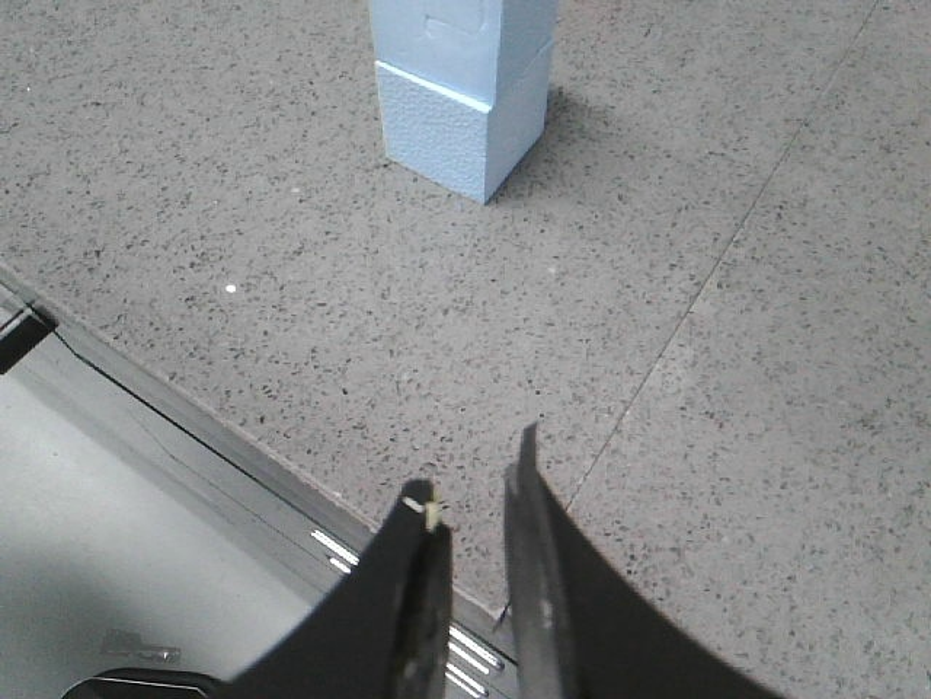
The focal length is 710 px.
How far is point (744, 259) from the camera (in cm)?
33.8
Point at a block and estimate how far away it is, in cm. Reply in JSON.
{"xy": [460, 64], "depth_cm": 29.6}
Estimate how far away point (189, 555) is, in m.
1.11
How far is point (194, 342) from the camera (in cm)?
31.2
